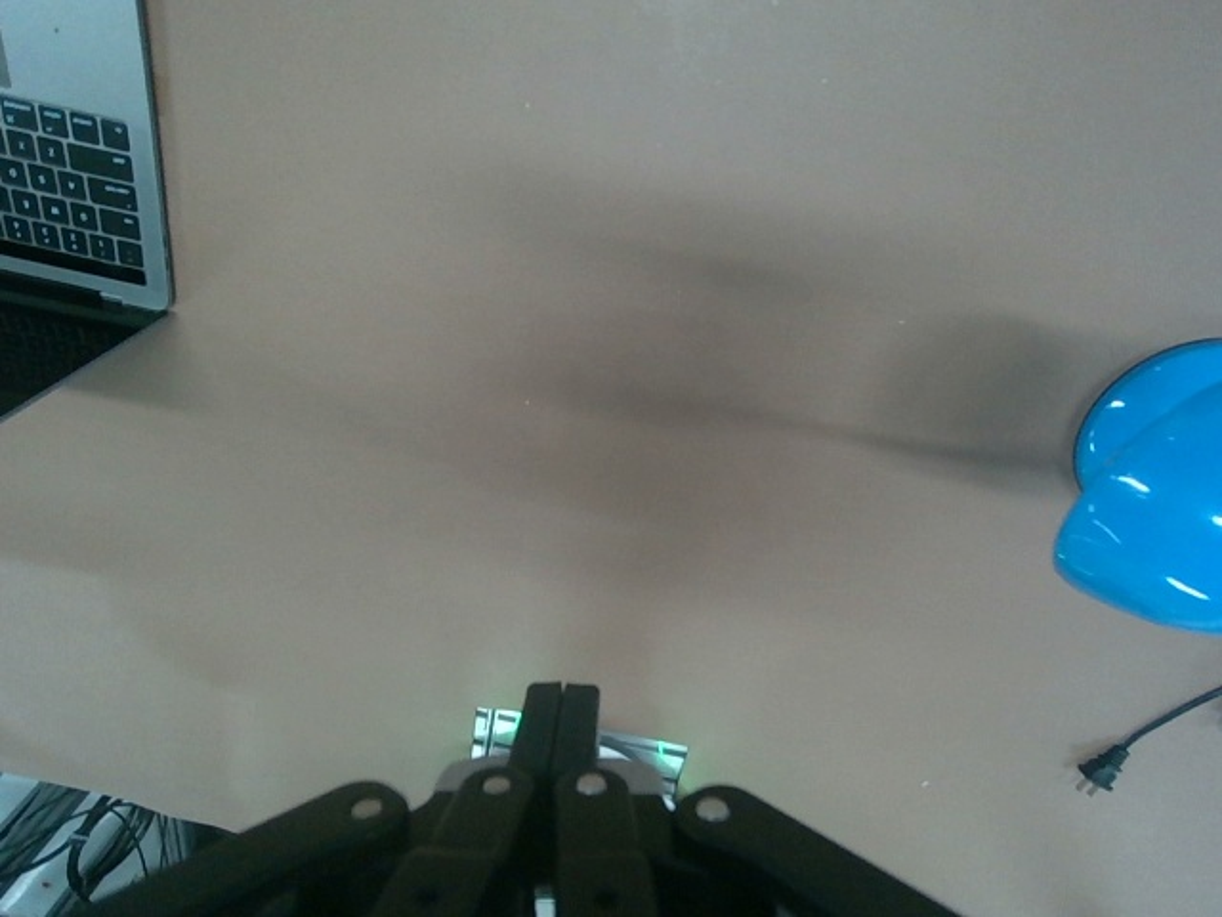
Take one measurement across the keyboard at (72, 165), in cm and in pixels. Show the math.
Physical size: about 10.1 cm
Edge pixels: (72, 111), (72, 268)
Apparent size = 268 - 111 = 157 px
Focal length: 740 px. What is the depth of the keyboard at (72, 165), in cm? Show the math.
Distance = focal length * physical size / apparent size = 740 * 10.1 / 157 = 47.6 cm
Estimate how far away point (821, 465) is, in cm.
52.5
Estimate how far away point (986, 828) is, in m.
0.69
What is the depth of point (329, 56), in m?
0.43
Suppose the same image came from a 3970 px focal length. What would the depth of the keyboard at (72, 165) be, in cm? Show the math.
Distance = focal length * physical size / apparent size = 3970 * 10.1 / 157 = 255.4 cm
